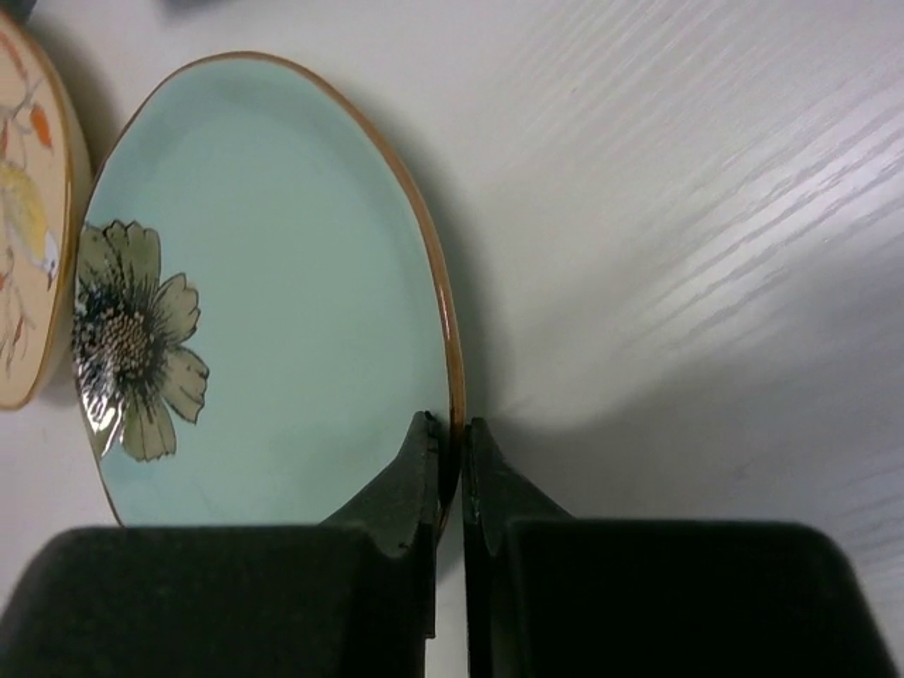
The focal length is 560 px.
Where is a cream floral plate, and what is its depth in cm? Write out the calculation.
Pixel: (45, 175)
Edge pixels: (45, 57), (45, 382)
Apparent span = 382 - 57 = 325 px
Actual span ~ 14.4 cm
Depth = focal length * actual span / apparent span = 560 * 14.4 / 325 = 24.8 cm
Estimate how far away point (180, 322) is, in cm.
21.6
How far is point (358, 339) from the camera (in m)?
0.165
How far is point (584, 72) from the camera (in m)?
0.129
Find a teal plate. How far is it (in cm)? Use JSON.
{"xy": [252, 205], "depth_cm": 18.5}
